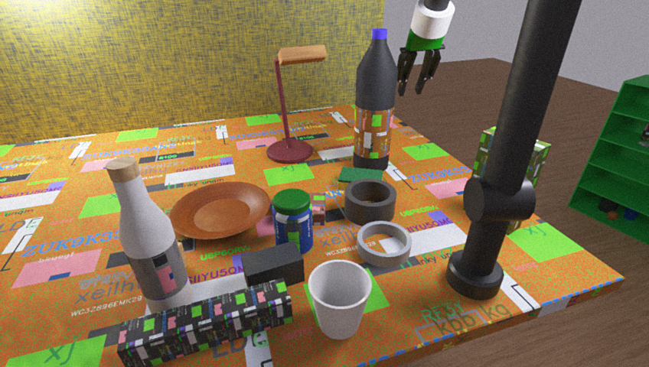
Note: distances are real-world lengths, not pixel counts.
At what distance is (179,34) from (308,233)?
0.758 metres

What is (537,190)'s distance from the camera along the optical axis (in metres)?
2.260

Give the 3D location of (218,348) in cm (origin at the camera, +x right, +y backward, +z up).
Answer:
(-13.6, -43.2, -21.1)

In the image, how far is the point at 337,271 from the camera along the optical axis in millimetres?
461

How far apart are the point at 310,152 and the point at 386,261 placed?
1.360ft

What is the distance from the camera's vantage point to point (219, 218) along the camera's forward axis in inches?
25.86

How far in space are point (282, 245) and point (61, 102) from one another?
0.869 m

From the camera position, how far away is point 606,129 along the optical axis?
1.852m

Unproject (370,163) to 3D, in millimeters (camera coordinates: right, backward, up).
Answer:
(107, -795, 48)

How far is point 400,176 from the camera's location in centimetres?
79.5

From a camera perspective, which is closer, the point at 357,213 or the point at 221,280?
the point at 221,280

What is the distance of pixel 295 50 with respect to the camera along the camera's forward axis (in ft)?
2.092

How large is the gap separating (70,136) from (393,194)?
976mm

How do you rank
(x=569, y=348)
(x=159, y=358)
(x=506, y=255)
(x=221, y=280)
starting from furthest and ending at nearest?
(x=569, y=348) → (x=506, y=255) → (x=221, y=280) → (x=159, y=358)

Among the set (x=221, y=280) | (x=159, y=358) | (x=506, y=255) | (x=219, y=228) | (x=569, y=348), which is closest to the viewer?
(x=159, y=358)

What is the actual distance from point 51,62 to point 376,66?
86.9 centimetres

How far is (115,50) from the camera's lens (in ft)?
3.067

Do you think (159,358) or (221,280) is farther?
(221,280)

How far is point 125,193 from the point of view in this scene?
37.6 centimetres

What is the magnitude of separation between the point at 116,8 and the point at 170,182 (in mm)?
509

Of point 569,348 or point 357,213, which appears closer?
point 357,213

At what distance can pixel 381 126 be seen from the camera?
2.452 ft

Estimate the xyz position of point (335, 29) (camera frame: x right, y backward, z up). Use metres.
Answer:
(0.036, -1.089, 0.498)
